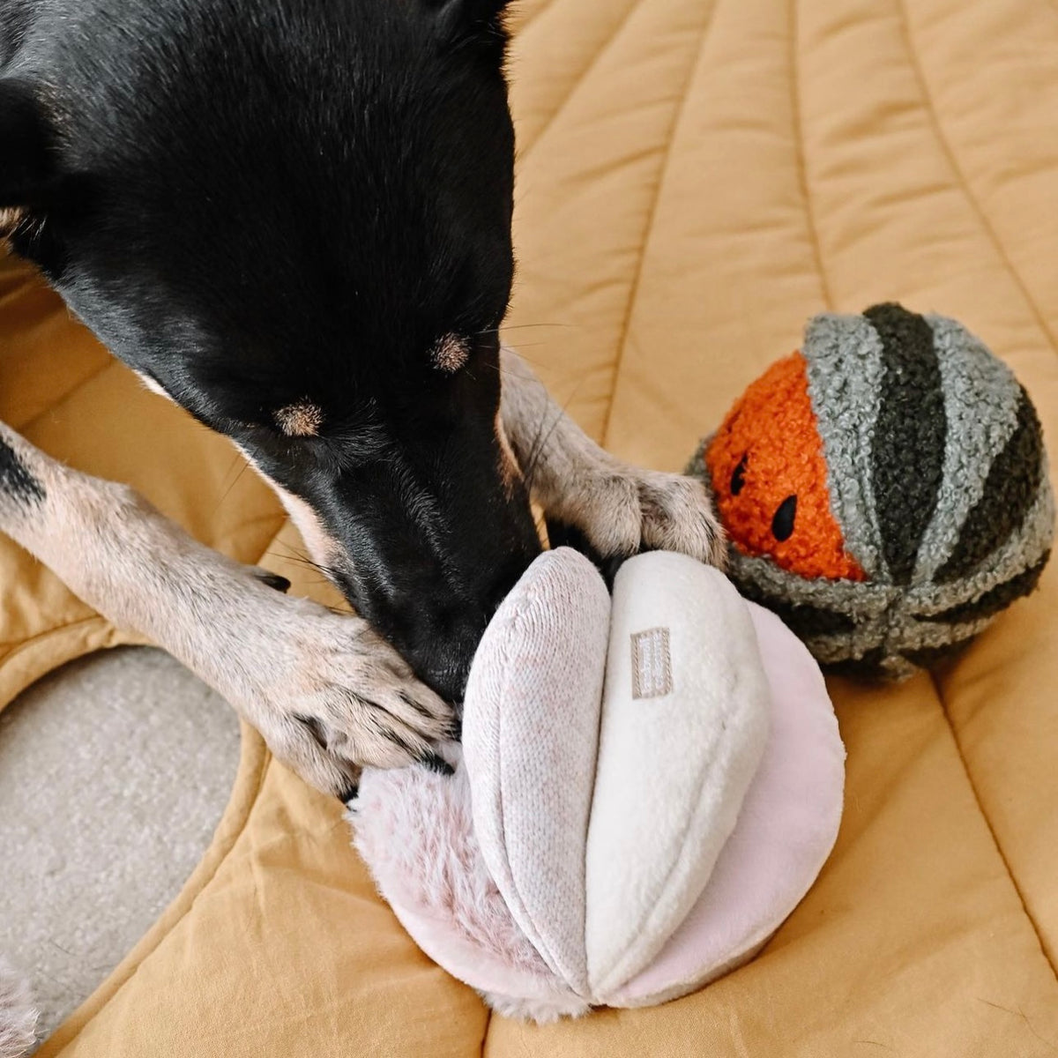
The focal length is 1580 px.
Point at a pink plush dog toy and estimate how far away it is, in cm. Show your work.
Location: (613, 793)
Endpoints: (443, 963), (782, 624)
Size in pixels = √((782 − 443)² + (963 − 624)²) = 479 px
Actual size ≈ 16.1 cm
Distance = focal length × actual size / size in pixels = 1580 × 16.1 / 479 = 53.1 cm
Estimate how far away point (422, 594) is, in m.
0.623
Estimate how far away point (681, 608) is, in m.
0.556
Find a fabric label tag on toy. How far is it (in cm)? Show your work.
Location: (651, 663)
Endpoints: (650, 697), (651, 629)
Size in pixels = √((651 − 650)² + (697 − 629)²) = 68 px
Actual size ≈ 2.4 cm
Distance = focal length × actual size / size in pixels = 1580 × 2.4 / 68 = 55.8 cm
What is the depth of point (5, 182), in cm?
56.3
